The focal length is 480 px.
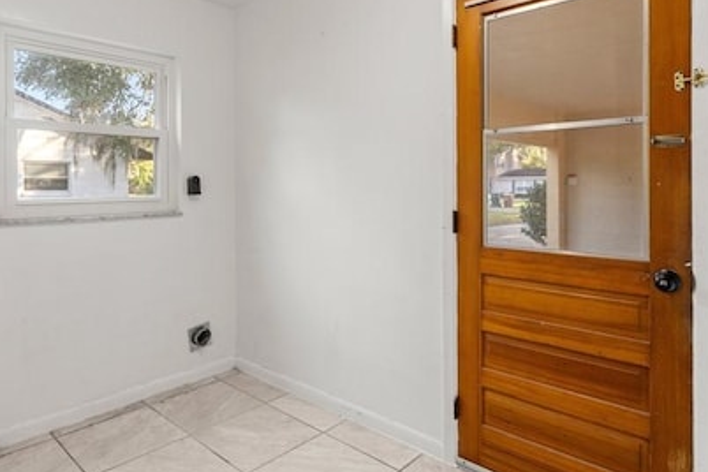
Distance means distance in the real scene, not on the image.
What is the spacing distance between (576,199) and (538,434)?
3.19 feet

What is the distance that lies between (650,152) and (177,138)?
2.56 metres

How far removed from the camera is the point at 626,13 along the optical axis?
168 cm

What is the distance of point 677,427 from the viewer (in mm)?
1729

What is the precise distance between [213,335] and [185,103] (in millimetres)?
1560

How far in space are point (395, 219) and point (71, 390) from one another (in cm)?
198

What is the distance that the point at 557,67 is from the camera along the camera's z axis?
1.88 m

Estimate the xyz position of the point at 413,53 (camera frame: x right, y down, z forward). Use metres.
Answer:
(0.28, -0.89, 2.24)

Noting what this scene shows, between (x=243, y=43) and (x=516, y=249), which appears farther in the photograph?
(x=243, y=43)

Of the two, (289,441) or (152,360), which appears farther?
(152,360)

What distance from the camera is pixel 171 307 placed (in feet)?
9.95

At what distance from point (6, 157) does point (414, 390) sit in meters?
2.37

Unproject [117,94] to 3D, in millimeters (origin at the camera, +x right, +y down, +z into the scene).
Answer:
(-1433, -861, 2739)

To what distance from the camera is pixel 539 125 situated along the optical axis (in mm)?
1929

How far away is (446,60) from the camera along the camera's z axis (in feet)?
6.95

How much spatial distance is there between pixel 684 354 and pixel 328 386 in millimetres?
1769

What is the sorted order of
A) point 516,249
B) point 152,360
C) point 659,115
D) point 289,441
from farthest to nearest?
point 152,360
point 289,441
point 516,249
point 659,115

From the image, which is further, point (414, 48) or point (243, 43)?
point (243, 43)

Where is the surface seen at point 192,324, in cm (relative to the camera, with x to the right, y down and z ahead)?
(-106, 56, 315)

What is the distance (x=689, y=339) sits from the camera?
168 cm

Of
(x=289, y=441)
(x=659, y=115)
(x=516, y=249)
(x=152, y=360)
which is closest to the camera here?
(x=659, y=115)

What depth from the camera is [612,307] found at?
1.83m

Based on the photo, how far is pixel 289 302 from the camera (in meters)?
3.02
